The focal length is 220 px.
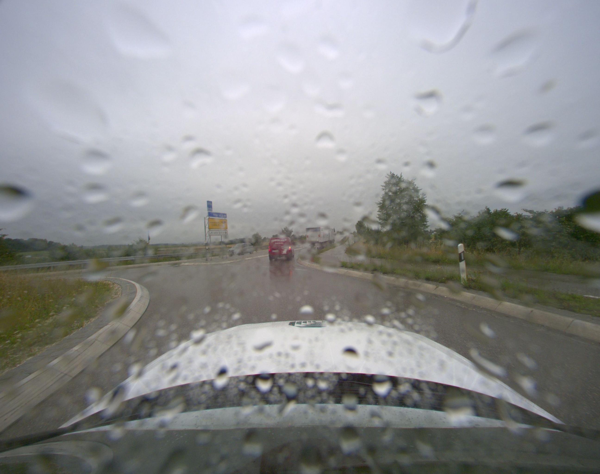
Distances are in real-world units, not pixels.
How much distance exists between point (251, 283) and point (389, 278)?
482cm

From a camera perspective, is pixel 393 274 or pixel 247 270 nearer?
pixel 393 274

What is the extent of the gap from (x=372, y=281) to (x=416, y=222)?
34.9 ft

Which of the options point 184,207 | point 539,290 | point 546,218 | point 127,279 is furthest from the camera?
point 184,207

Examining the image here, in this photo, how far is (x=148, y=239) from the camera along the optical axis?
23.9m

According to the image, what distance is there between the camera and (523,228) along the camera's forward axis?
1095 centimetres

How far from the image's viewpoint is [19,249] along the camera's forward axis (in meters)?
23.6

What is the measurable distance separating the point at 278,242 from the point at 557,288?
14.8m

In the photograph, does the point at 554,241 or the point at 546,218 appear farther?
the point at 546,218

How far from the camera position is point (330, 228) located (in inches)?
1845

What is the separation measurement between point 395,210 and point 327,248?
15.1 meters

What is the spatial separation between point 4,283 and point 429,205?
21.8 metres

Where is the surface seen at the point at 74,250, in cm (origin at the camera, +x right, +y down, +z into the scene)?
(-2393, 149, 2338)

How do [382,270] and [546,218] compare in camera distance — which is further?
[546,218]

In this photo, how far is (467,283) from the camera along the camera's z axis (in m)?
5.83

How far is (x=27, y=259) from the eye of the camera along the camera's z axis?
2125 cm

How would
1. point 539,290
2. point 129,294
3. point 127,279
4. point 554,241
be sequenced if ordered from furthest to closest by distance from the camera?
point 554,241
point 127,279
point 129,294
point 539,290

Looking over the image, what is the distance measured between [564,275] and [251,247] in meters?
28.7

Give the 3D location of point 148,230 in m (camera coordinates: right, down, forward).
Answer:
(-16.61, -0.50, 23.90)

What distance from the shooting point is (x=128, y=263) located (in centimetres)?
2216

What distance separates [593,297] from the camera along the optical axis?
4025 millimetres

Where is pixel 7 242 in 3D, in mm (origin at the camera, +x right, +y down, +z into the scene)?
(-30201, 723, 22854)

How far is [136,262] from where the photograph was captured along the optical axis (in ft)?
73.9
